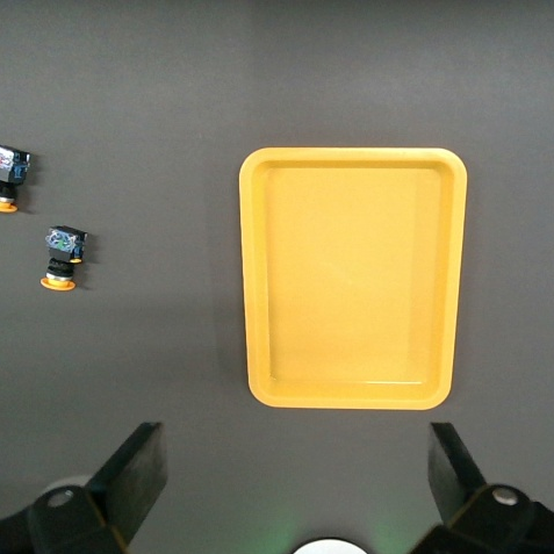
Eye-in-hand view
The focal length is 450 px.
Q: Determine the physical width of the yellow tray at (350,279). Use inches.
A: 10.5 inches
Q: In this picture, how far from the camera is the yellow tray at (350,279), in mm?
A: 580 millimeters
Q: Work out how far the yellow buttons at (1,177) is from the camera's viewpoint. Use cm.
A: 54.4 centimeters
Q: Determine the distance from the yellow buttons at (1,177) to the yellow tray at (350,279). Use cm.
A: 44.7 centimeters
